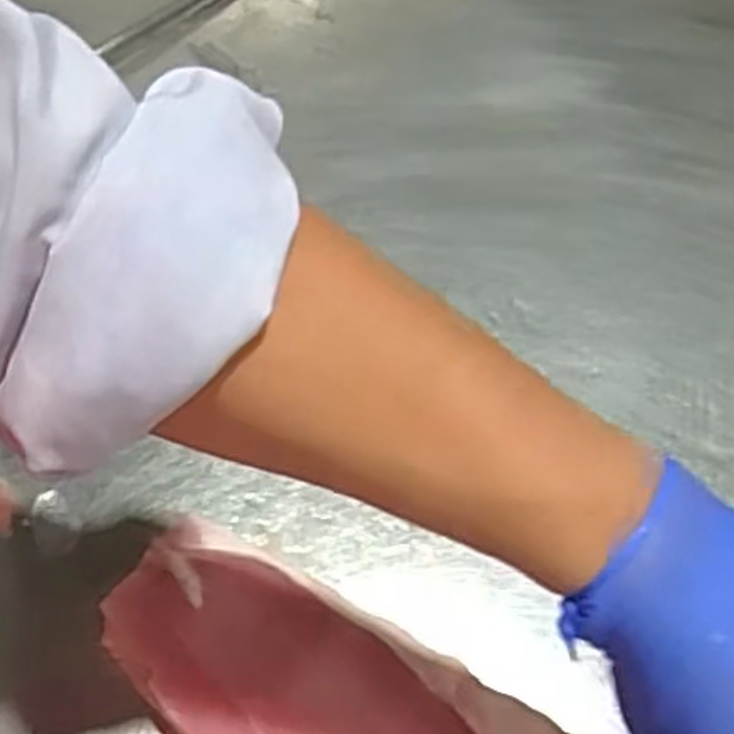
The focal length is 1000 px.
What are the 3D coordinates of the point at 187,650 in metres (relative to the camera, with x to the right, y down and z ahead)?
(-0.092, 0.145, 0.501)

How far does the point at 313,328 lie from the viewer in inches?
11.50

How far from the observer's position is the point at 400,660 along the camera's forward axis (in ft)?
1.582

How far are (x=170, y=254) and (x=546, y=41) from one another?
63.3 centimetres

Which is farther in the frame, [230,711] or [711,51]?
[711,51]

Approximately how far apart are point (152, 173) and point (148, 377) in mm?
56

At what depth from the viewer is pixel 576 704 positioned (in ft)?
1.791

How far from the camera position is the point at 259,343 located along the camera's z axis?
0.281 meters

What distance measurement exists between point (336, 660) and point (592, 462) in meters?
0.230

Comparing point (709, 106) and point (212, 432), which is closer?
point (212, 432)

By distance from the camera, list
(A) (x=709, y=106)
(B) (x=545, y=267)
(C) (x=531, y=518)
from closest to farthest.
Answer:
(C) (x=531, y=518)
(B) (x=545, y=267)
(A) (x=709, y=106)

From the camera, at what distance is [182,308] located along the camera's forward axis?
27.0 centimetres

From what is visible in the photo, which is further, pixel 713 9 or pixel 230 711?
pixel 713 9

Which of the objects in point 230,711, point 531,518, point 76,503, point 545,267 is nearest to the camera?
point 531,518

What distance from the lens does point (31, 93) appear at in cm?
25.7

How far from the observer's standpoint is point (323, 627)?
501mm

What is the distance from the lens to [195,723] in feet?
1.599

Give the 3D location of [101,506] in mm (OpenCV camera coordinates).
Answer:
(-161, 84, 591)

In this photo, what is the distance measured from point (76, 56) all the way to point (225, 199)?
0.060m

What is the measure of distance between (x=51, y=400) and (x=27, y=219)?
0.051m

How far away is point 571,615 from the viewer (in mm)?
309

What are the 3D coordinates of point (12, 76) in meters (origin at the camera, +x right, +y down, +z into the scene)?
(-0.092, -0.075, 0.256)

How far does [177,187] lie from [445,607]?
36.4cm
